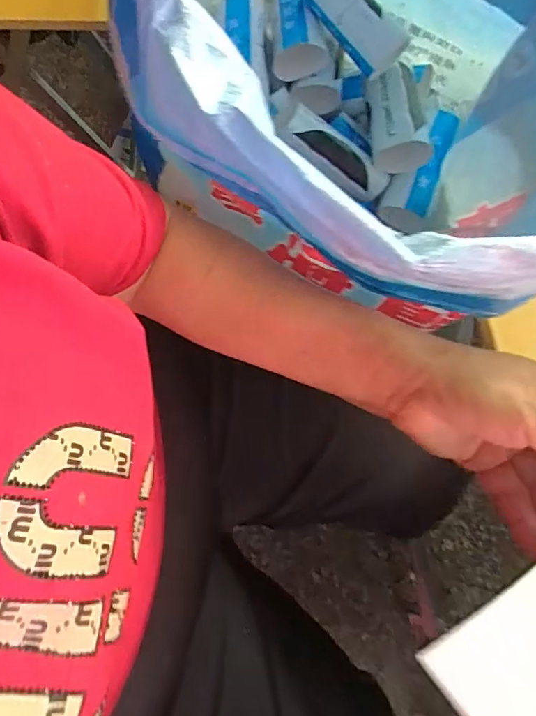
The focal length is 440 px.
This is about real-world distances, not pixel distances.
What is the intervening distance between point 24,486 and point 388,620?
829 mm

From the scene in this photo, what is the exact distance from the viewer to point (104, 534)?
0.174 metres

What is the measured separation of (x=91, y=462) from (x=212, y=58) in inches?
9.07

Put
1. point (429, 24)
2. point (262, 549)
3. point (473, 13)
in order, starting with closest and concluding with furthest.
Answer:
point (473, 13), point (429, 24), point (262, 549)

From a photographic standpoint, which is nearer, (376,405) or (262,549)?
(376,405)

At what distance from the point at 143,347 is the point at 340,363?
11.6 centimetres

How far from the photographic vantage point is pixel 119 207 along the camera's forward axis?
0.687 ft

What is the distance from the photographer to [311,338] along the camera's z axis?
0.262 meters

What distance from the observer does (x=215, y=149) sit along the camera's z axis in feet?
0.819

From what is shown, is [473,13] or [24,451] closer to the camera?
[24,451]

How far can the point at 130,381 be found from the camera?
18.9cm

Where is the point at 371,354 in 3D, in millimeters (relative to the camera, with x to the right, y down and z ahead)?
(51, -7, 256)

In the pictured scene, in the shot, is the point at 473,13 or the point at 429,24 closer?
the point at 473,13

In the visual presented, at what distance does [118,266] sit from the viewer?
219mm

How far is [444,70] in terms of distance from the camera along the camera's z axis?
48.6 centimetres

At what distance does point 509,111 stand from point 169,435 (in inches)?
15.10

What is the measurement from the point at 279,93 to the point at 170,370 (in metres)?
0.298

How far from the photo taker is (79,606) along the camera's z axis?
16.4cm

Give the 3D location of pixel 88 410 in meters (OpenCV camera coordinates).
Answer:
(-0.069, 0.018, 0.163)

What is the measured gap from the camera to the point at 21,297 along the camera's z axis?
0.135 metres

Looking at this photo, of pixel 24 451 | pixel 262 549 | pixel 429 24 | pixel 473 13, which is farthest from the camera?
pixel 262 549

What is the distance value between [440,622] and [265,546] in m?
0.274

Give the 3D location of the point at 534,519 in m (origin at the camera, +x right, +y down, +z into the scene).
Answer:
(0.125, 0.072, 0.268)
